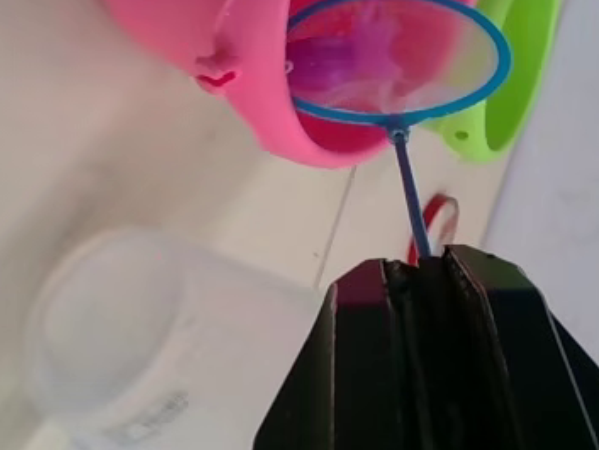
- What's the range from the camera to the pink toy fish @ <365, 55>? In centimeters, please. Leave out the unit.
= 22.2
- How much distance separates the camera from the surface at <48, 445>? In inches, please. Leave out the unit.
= 10.5
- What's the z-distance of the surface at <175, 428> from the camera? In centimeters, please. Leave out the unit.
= 21.1
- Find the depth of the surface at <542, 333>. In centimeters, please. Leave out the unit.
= 6.5
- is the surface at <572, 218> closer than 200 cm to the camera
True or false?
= true
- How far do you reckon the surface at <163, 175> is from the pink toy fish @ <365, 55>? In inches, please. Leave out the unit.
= 3.8
